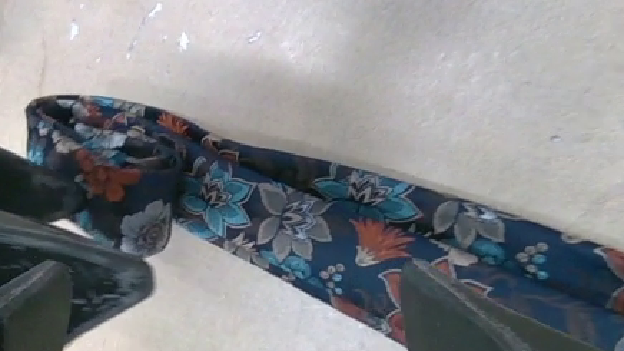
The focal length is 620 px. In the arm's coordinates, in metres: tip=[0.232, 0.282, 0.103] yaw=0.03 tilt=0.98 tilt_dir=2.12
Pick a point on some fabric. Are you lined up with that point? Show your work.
Fabric: at (328, 222)
Going straight down, the gripper lands at: (371, 239)
Offset right in the picture ≈ -0.016 m
Offset up in the picture ≈ 0.004 m
Picture right, in the arm's axes = (cos(yaw), sin(yaw)) = (cos(0.03), sin(0.03)) = (1.000, 0.030)
Picture up, in the arm's axes = (-sin(yaw), cos(yaw)) = (-0.030, 1.000)
Move = offset right × picture right + offset up × picture up = -0.016 × (1.000, 0.030) + 0.004 × (-0.030, 1.000) = (-0.016, 0.004) m
Target = tip + move = (0.232, 0.282) + (-0.016, 0.004) = (0.216, 0.286) m
Length of the move = √((-0.016)² + 0.004²) = 0.016 m
Lined up (within 0.02 m)? 0.016 < 0.02, so yes
